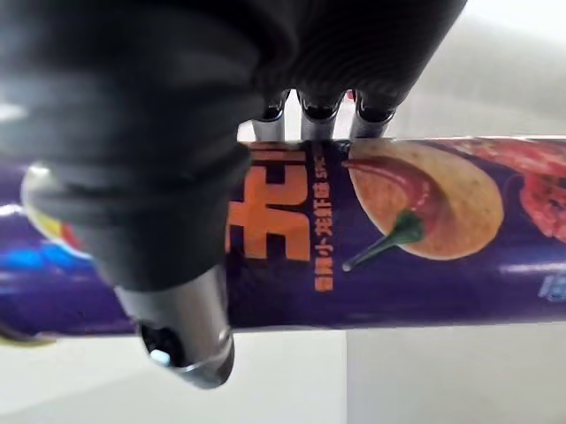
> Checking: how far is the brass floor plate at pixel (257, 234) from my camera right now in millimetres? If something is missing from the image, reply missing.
missing
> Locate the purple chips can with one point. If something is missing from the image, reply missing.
(398, 229)
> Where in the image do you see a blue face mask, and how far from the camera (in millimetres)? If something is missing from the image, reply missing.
missing
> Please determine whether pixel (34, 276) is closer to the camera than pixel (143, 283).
no
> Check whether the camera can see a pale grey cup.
no
